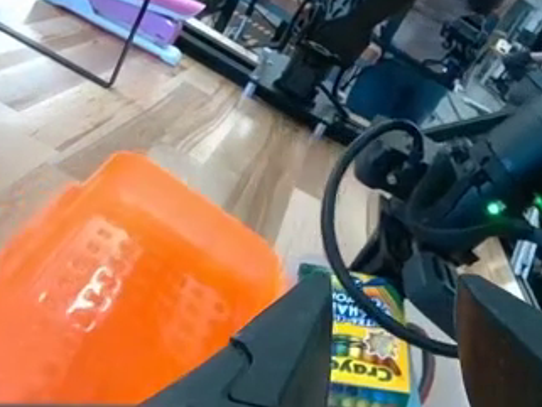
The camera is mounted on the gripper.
Of the point at (171, 63) and the point at (373, 223), which one is farther from the camera?
point at (171, 63)
Is the point at (274, 81) more than 1700 mm from where the picture was taken? Write 1 for yes and 0 for no.
0
From the viewpoint of this shot, is the point at (453, 362) under 900 mm away? Write 1 for yes and 0 for no.
1
Could you tell me how far apart the point at (274, 81) and the point at (455, 379) really are (mm)?
484
What's the 3D distance the point at (171, 63) to the point at (358, 245) (mm)?
338
Please tell me the depth of the point at (510, 157) as seen from the camera. Give it in mm.
319
How much depth separates the point at (455, 379) from the point at (358, 245) (mm)?
118
